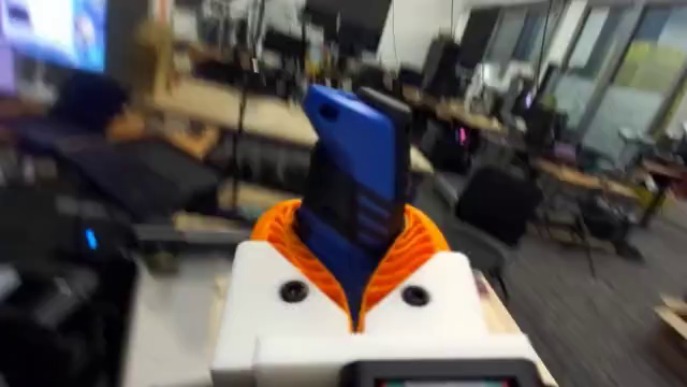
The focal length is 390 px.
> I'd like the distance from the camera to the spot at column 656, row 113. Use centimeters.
406.2 centimeters
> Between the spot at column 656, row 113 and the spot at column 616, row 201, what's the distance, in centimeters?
108.5 centimeters
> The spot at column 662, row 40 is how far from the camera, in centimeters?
405.2 centimeters
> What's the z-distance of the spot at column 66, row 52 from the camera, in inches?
67.3 inches
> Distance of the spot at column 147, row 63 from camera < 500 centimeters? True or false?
True
